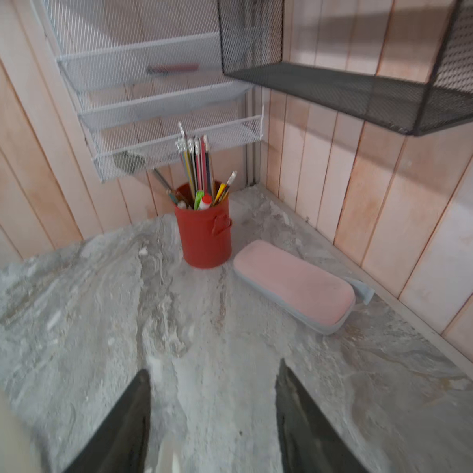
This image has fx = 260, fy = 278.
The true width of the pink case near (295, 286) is 7.5 centimetres.
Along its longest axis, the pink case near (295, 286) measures 17.8 centimetres.
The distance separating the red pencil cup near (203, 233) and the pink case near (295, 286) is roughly 15.8 centimetres.
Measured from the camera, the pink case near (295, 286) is 36.9 centimetres away.
